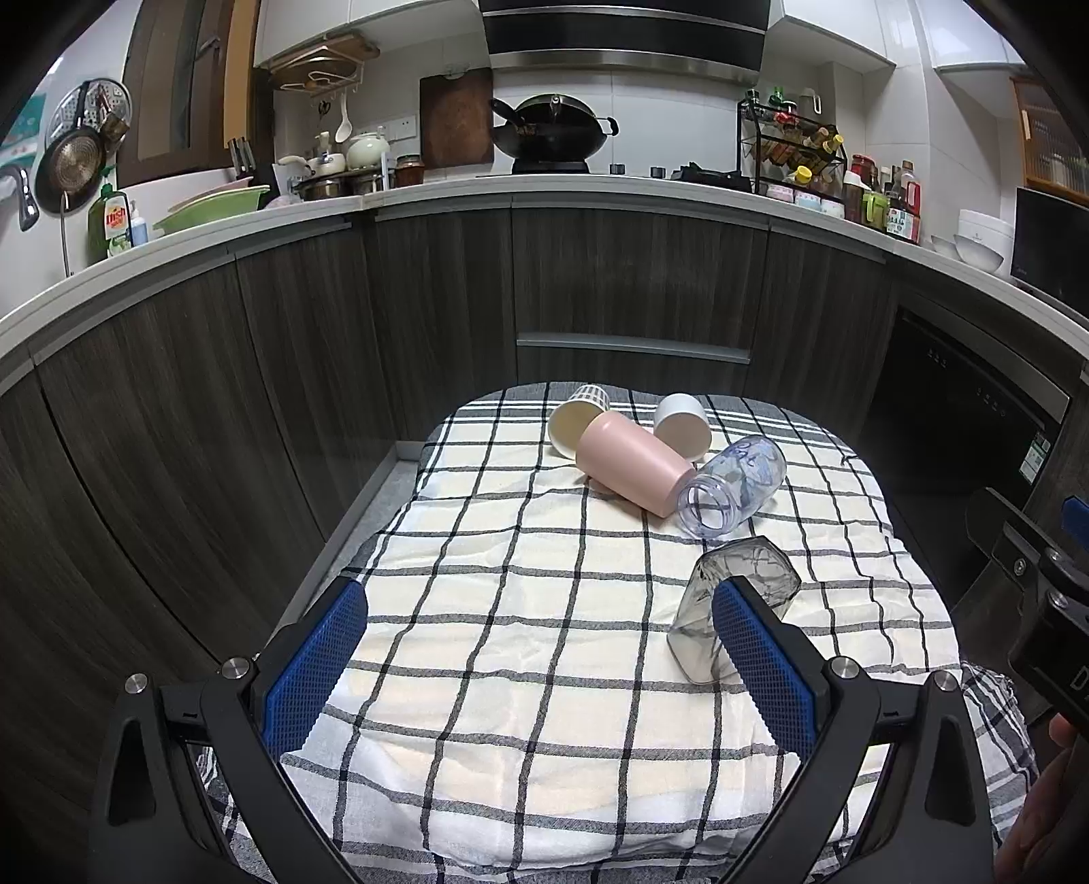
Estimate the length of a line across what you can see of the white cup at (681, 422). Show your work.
Physical span ≈ 7.5 cm
Edge pixels: (658, 404), (710, 444)
Span in pixels = √((710 − 658)² + (444 − 404)²) = 66 px
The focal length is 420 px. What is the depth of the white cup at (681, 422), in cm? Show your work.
Distance from the camera = focal length × physical span ÷ span in pixels = 420 × 7.5 ÷ 66 = 47.7 cm
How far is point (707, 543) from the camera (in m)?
0.370
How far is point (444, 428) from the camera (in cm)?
54.0
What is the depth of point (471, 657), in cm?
27.7
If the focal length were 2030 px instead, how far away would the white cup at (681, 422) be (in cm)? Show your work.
Distance from the camera = focal length × physical span ÷ span in pixels = 2030 × 7.5 ÷ 66 = 230.7 cm
